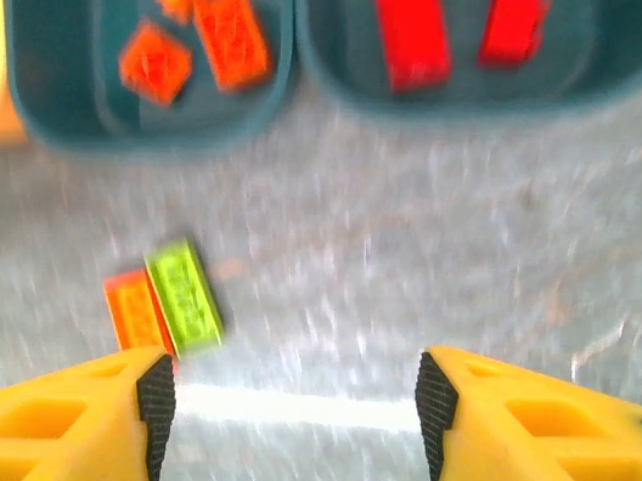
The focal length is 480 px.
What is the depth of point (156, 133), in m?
0.310
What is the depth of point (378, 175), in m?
0.282
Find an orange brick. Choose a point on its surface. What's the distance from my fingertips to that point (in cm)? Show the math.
Where the fingertips would meet: pixel (295, 367), depth ≈ 9.3 cm
Orange brick: pixel (224, 16), depth ≈ 27.7 cm
Ahead = object depth - fingertip depth = 27.7 - 9.3 = 18.4 cm
Right of the fingertips ≈ -4.1 cm
Down from the fingertips ≈ -13.6 cm
Distance = sqrt(ahead^2 + right^2 + down^2) = sqrt(18.4^2 + (-4.1)^2 + (-13.6)^2) = 23.2 cm
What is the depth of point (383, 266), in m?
0.282
